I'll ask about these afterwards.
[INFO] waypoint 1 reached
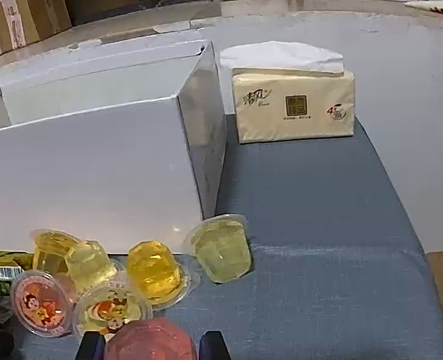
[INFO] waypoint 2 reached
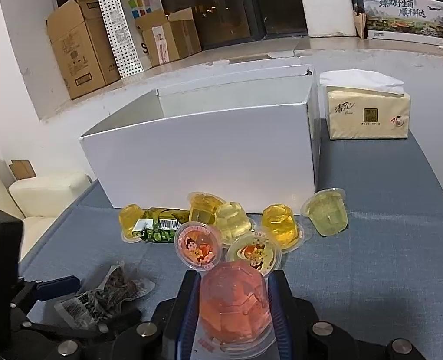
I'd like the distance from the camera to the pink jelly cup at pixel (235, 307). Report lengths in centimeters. 10.3
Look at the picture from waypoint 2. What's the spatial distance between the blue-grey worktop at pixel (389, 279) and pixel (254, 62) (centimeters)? 48.6
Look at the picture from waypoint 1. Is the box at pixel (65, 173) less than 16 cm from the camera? no
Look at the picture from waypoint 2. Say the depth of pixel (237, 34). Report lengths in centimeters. 101.2
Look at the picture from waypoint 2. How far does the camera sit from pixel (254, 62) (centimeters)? 52.6
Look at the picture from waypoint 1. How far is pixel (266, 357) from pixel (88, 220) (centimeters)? 15.9
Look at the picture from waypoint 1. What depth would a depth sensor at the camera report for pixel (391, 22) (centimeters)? 49.0
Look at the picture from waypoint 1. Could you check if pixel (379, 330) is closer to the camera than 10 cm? no
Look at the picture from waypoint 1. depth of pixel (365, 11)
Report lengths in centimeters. 51.1
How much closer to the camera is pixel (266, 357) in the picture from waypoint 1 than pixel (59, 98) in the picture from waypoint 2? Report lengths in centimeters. 72.4
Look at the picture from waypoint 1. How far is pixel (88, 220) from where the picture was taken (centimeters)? 26.2
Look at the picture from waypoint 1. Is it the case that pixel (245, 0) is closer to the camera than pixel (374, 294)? no
